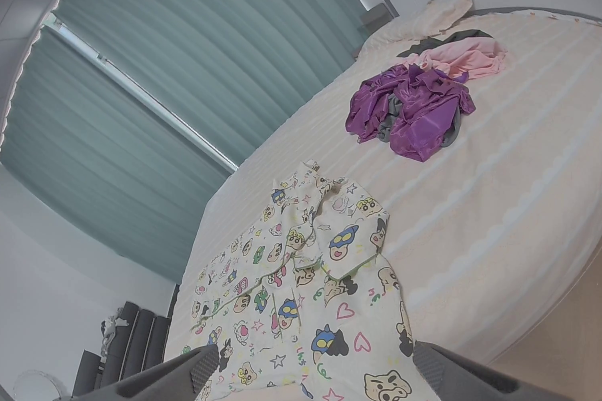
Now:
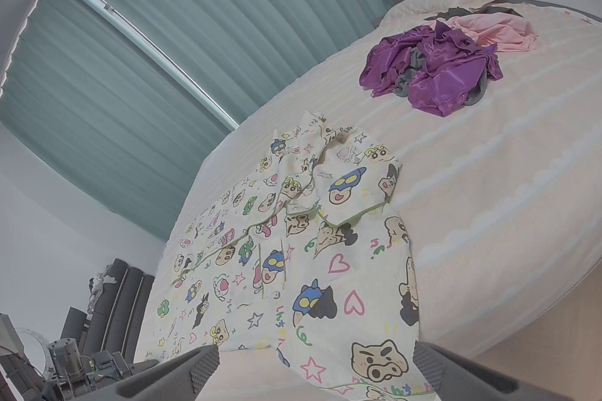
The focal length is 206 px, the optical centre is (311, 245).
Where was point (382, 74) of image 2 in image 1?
[365, 122]
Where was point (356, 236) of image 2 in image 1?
[356, 286]
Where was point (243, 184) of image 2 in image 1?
[249, 232]
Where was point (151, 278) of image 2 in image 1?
[163, 320]
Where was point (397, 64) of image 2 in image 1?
[377, 112]
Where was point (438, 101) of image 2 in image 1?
[417, 147]
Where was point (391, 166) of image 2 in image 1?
[379, 220]
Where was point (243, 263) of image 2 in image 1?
[260, 311]
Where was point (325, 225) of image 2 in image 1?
[328, 279]
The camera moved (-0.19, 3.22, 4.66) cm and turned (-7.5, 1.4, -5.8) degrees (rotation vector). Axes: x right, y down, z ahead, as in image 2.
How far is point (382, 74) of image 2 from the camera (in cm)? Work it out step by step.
Match in image 1: (365, 122)
Lens distortion: too large to triangulate
Depth: about 33.0 cm
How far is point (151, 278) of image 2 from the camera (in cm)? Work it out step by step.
Match in image 1: (163, 320)
Lens distortion: too large to triangulate
Depth: about 185.1 cm
